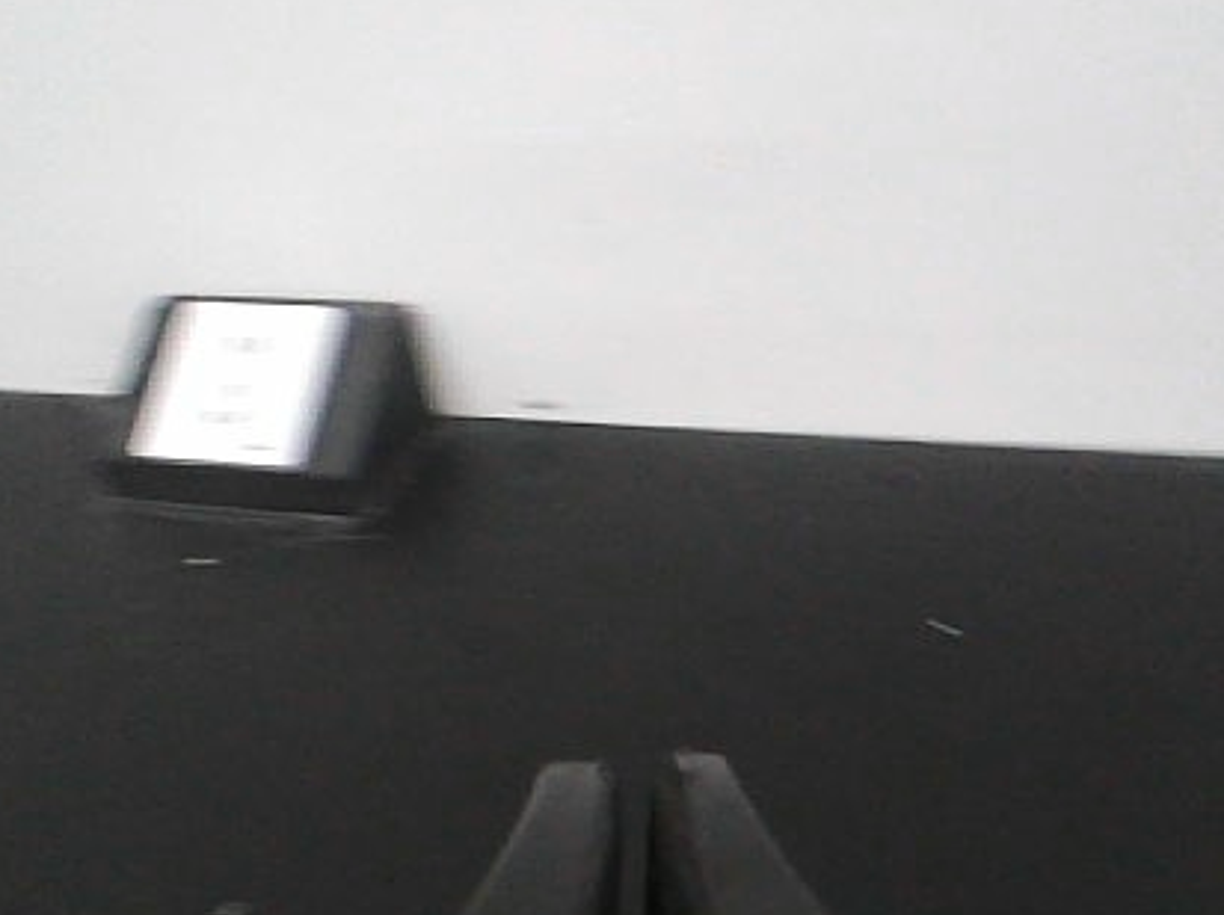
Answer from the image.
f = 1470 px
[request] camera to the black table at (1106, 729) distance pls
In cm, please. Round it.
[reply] 54 cm
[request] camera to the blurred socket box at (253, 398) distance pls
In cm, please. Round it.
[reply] 73 cm
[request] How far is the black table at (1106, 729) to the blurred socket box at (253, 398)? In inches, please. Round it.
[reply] 17 in
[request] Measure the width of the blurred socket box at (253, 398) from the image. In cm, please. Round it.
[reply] 16 cm
